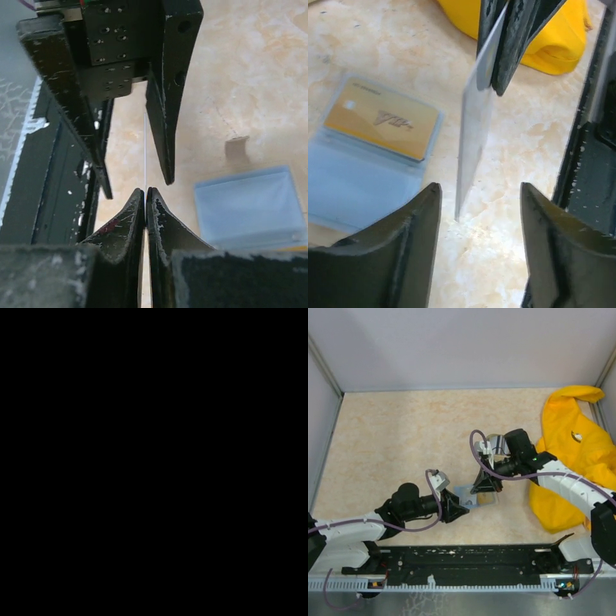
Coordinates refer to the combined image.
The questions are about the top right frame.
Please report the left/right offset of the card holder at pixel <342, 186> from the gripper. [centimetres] left 10.6 centimetres
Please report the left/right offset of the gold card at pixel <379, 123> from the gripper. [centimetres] left 8.9 centimetres
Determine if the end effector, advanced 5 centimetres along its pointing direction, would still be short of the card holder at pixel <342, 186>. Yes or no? no
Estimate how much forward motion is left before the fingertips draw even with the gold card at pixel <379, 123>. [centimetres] 9.7 centimetres
